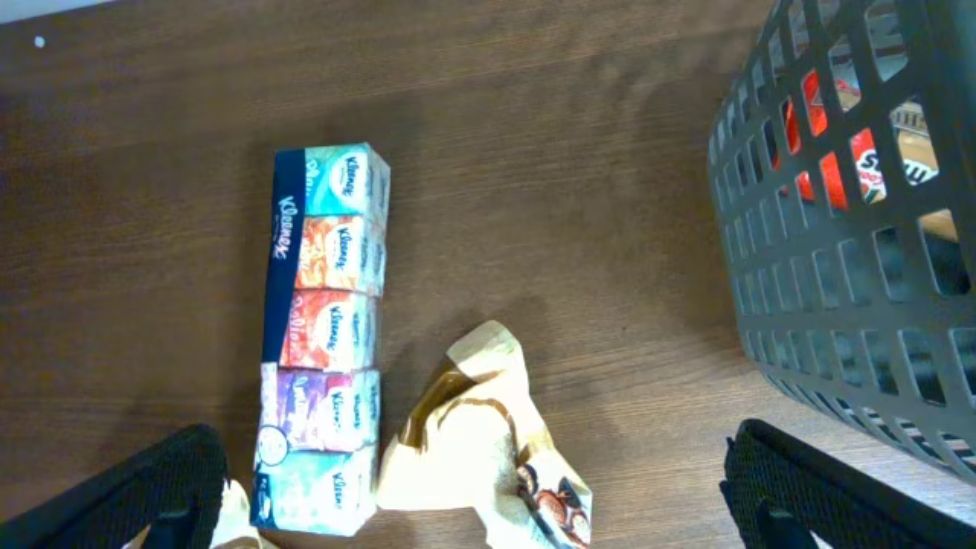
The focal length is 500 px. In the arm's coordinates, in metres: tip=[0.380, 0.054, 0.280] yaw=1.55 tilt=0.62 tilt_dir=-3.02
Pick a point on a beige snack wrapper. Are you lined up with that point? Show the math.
Beige snack wrapper: pixel (473, 456)
Spot straight below the gripper: (525, 380)
Error right in the image ~ -0.035 m
Error up in the image ~ -0.052 m
Image right, in the arm's axes = (cos(yaw), sin(yaw)) = (cos(1.55), sin(1.55)) = (0.021, 1.000)
Image up, in the arm's axes = (-sin(yaw), cos(yaw)) = (-1.000, 0.021)
Move = error right * image right + error up * image up = -0.035 * (0.021, 1.000) + (-0.052) * (-1.000, 0.021) = (0.051, -0.036) m
Goal = tip + move = (0.380, 0.054) + (0.051, -0.036) = (0.431, 0.018) m
Distance to move = sqrt(0.051**2 + (-0.036)**2) = 0.062 m
Lined up (within 0.02 m)? 0.062 >= 0.02, so no
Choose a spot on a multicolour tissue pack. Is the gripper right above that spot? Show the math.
Multicolour tissue pack: pixel (327, 261)
Spot straight below the gripper: (525, 380)
Error right in the image ~ -0.135 m
Error up in the image ~ 0.080 m
Image right, in the arm's axes = (cos(yaw), sin(yaw)) = (cos(1.55), sin(1.55)) = (0.021, 1.000)
Image up, in the arm's axes = (-sin(yaw), cos(yaw)) = (-1.000, 0.021)
Move = error right * image right + error up * image up = -0.135 * (0.021, 1.000) + 0.080 * (-1.000, 0.021) = (-0.083, -0.133) m
Goal = tip + move = (0.380, 0.054) + (-0.083, -0.133) = (0.297, -0.079) m
Distance to move = sqrt((-0.083)**2 + (-0.133)**2) = 0.157 m
Lined up (within 0.02 m)? 0.157 >= 0.02, so no
